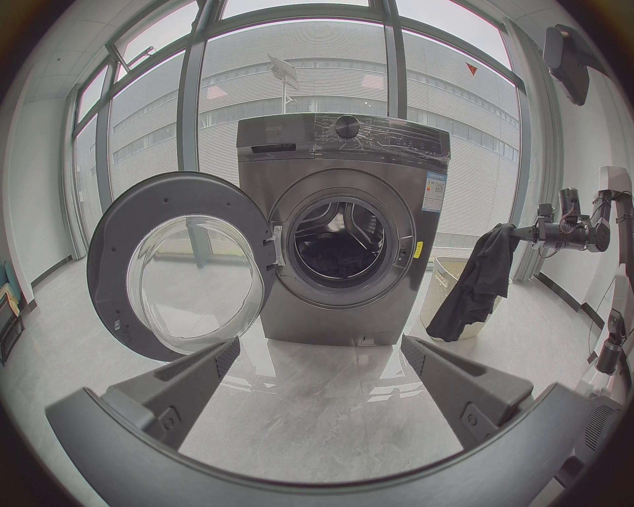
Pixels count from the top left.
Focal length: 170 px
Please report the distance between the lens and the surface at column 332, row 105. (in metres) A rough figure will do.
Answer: About 0.94 m
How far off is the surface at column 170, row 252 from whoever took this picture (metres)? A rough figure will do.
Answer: About 0.27 m
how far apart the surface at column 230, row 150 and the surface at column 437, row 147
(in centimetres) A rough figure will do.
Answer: About 131 cm
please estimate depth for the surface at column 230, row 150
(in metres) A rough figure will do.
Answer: About 1.08 m
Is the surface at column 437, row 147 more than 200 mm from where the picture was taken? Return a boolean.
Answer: True
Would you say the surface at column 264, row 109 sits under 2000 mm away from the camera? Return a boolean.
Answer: True
